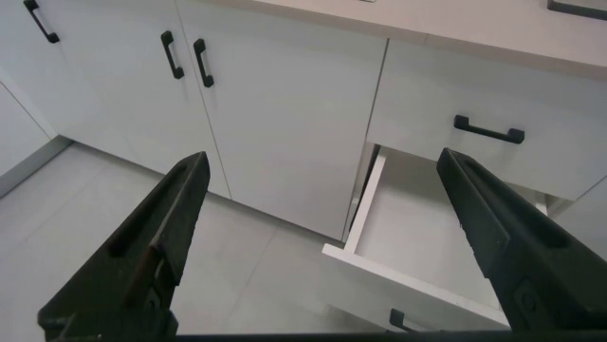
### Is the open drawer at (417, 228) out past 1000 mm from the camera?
No

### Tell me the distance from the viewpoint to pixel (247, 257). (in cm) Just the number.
102.1

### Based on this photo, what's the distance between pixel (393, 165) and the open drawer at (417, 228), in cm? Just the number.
18.0

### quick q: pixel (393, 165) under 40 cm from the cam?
No

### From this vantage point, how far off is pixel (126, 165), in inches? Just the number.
48.6

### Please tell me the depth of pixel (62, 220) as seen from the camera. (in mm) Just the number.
1097

